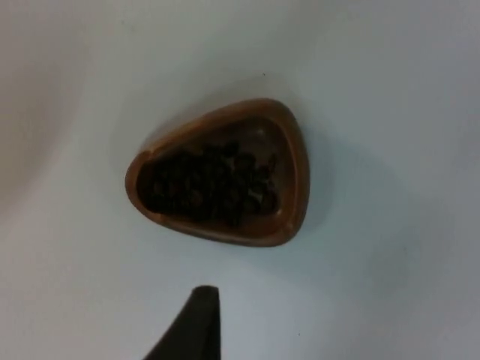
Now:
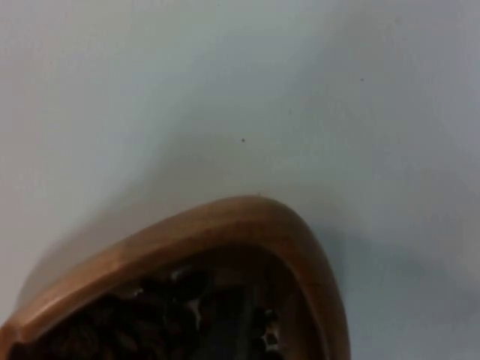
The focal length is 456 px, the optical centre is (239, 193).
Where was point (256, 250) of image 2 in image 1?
[270, 123]
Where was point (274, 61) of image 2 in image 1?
[287, 33]
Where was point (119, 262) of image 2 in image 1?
[204, 122]
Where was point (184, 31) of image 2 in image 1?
[242, 14]
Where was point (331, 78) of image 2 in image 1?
[316, 44]
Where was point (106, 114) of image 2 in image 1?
[197, 55]
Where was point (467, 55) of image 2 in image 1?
[388, 38]
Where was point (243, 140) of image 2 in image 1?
[267, 74]
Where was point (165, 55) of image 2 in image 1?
[230, 26]
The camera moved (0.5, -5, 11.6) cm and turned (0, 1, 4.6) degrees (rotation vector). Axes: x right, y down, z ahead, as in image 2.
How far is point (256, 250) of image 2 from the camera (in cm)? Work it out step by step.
Same point in image 1: (270, 123)
Lens distortion: small
With the camera's turn undone = (270, 123) rotated by (0, -1, -4.6) degrees = (256, 121)
Shift in y = 121 - 250 = -129 px
Pixels from centre = 121 - 193 = -72 px
Depth = (focal length * move down - pixels from centre * move ahead) / shift = (456 * (-5) - (-72) * 11.6) / (-129) = (-2280 - (-835.2)) / (-129) = -1444.8 / (-129) = 11.2 cm
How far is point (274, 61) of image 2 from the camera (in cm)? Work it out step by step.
Same point in image 1: (287, 33)
Lens distortion: small
With the camera's turn undone = (287, 33) rotated by (0, -1, -4.6) degrees = (266, 30)
Shift in y = 30 - 61 = -31 px
Pixels from centre = 30 - 193 = -163 px
Depth = (focal length * move down - pixels from centre * move ahead) / shift = (456 * (-5) - (-163) * 11.6) / (-31) = (-2280 - (-1890.8)) / (-31) = -389.2 / (-31) = 12.6 cm
